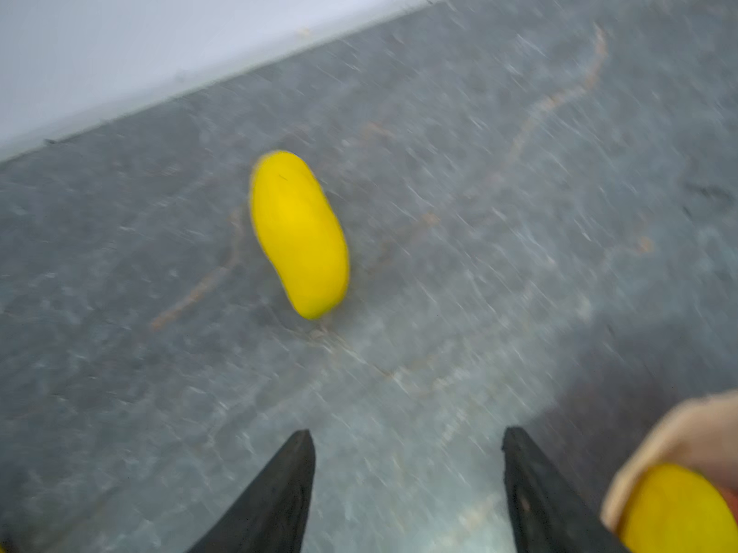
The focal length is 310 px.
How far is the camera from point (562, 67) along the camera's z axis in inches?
11.25

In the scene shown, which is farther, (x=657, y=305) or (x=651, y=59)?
(x=651, y=59)

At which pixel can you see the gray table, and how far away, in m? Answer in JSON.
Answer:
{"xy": [577, 191], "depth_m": 0.255}

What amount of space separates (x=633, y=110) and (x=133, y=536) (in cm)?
51.7

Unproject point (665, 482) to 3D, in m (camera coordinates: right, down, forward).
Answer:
(0.166, 0.108, 0.158)

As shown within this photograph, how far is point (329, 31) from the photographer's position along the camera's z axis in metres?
0.321

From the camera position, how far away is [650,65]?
0.910ft

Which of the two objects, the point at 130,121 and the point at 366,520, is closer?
the point at 366,520

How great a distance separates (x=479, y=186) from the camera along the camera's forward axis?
0.870 ft

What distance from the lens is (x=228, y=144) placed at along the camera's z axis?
30.0cm

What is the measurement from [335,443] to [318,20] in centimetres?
36.7

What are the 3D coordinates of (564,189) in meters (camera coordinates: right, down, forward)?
(0.174, -0.072, 0.257)

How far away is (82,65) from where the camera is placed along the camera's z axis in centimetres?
29.8

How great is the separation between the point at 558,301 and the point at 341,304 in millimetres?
175

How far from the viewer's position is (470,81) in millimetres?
291

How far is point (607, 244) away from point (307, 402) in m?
0.270

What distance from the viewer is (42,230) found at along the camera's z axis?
29.7 cm

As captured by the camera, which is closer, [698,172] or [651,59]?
[698,172]
